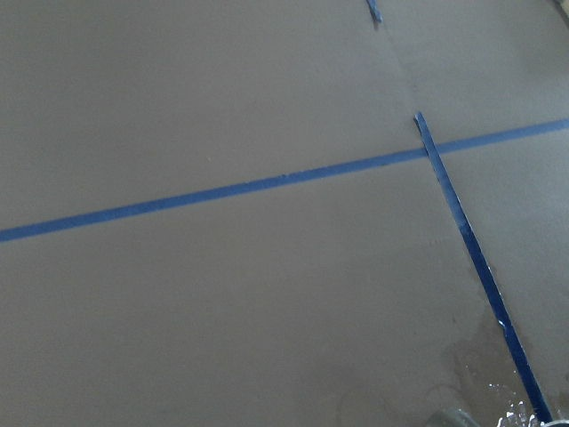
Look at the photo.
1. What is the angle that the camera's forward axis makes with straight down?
roughly 21 degrees
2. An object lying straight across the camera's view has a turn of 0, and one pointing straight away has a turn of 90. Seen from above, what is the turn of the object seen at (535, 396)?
roughly 75 degrees
